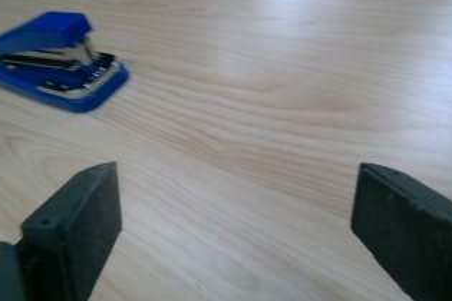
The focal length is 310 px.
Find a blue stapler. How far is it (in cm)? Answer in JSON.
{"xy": [50, 68], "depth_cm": 24.6}
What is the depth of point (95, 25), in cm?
34.1
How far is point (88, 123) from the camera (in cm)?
22.0
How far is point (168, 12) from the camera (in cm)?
33.6
